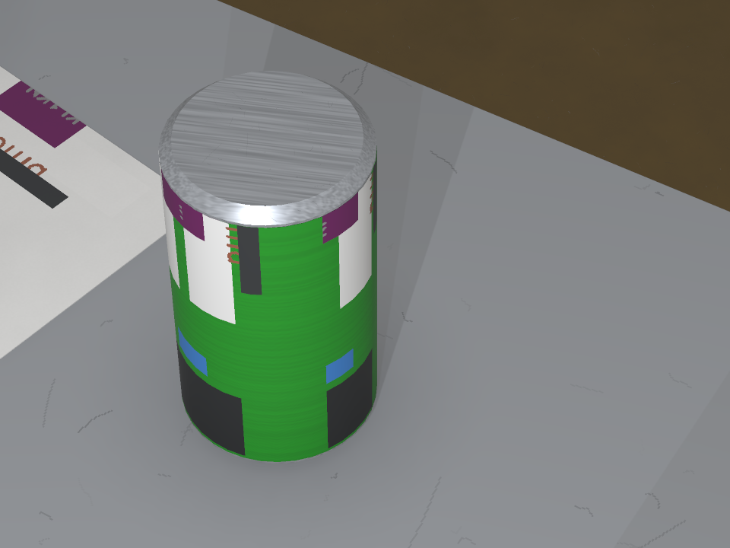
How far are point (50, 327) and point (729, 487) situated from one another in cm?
23.9

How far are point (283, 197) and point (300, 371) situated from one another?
0.07 m

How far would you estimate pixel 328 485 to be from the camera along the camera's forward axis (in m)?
0.78

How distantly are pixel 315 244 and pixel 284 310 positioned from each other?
0.092ft

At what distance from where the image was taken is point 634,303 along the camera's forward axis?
0.83m

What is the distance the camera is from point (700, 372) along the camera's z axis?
807 mm

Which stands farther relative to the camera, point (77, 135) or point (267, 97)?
point (77, 135)

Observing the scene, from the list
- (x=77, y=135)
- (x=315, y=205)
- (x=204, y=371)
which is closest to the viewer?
(x=315, y=205)

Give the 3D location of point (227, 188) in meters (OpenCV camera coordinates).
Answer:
(-0.040, -0.025, 0.696)

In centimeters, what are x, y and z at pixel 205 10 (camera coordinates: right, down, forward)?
(-6.3, -10.4, 93.2)

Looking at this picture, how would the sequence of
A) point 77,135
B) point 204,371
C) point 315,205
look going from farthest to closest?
point 77,135 → point 204,371 → point 315,205

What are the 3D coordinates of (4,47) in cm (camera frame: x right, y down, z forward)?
(-14.0, -8.8, 91.8)

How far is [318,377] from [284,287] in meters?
0.05

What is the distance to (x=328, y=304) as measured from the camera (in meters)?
0.72

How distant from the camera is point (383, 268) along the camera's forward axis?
33.06 inches

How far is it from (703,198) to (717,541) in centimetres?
112.1

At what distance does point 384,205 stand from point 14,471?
0.17m

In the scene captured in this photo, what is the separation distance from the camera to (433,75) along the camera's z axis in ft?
6.42

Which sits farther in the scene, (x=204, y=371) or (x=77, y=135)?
(x=77, y=135)

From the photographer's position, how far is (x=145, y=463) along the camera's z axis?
0.78m

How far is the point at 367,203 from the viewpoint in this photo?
0.71m

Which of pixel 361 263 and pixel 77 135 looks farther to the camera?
pixel 77 135

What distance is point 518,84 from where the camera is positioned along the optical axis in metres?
1.95
